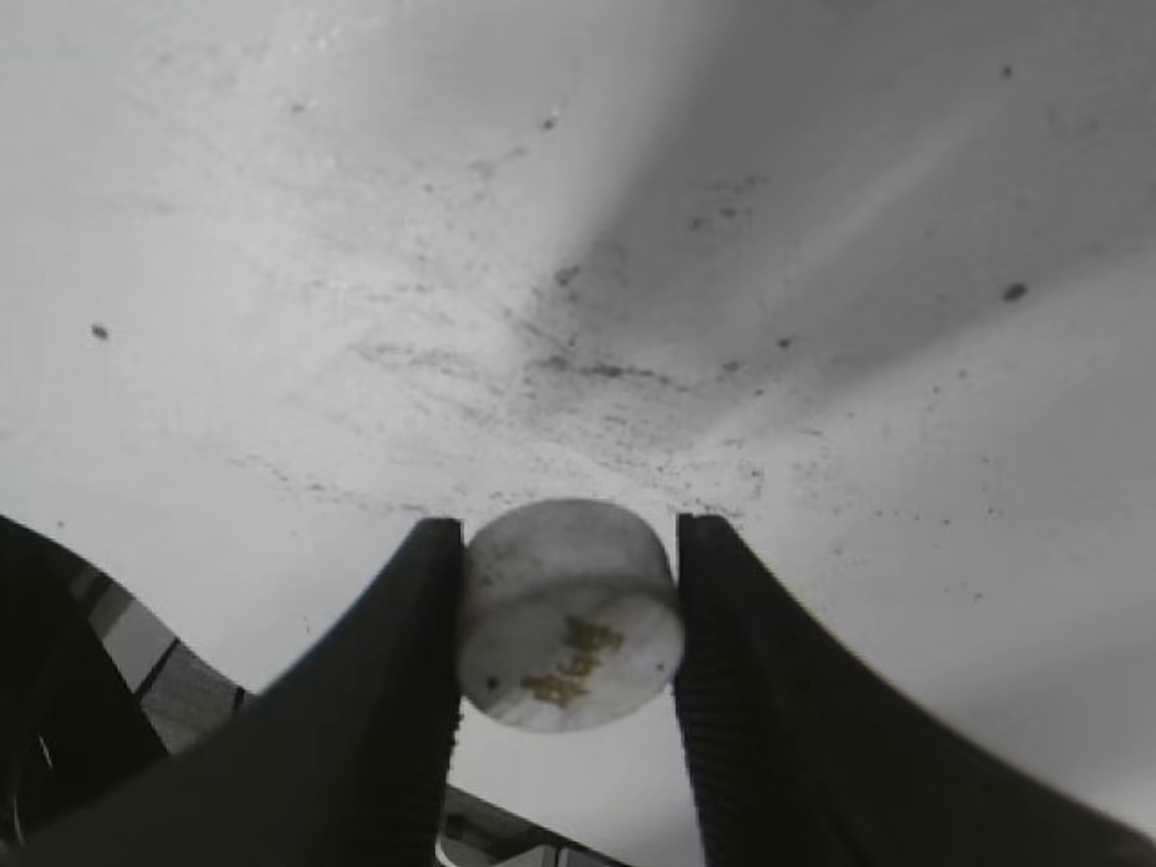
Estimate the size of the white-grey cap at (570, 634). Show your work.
Physical span ≈ 2.8 cm
Opposite edges: (570, 499), (570, 732)
Span in pixels = 732 - 499 = 233 px
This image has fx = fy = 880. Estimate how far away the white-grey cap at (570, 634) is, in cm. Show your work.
Distance = focal length · physical span / span in pixels = 880 · 2.8 / 233 = 10.6 cm
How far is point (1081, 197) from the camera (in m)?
0.106
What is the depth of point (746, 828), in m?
0.079
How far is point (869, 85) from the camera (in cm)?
10.1
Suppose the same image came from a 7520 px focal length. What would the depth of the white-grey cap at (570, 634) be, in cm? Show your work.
Distance = focal length · physical span / span in pixels = 7520 · 2.8 / 233 = 90.4 cm
